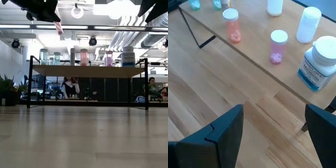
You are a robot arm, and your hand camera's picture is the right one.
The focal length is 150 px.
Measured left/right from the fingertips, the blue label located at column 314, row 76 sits 3 inches to the right.
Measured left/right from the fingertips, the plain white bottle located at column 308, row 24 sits 3 inches to the right.
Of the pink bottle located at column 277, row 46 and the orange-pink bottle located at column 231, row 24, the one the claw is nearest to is the pink bottle.
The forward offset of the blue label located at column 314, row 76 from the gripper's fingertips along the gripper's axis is 5 inches.
